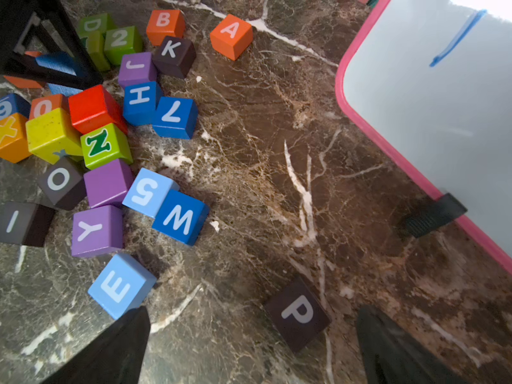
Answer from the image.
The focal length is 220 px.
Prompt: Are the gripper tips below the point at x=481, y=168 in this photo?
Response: yes

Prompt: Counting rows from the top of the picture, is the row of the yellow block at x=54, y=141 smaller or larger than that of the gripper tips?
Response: smaller

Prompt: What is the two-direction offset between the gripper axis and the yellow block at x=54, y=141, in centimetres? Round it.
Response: 15 centimetres left, 5 centimetres up

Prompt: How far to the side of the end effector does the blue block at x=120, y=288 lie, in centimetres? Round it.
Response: 9 centimetres left

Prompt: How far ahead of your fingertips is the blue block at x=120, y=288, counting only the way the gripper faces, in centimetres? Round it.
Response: about 4 centimetres

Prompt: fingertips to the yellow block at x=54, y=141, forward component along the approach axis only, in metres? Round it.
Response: about 0.10 metres

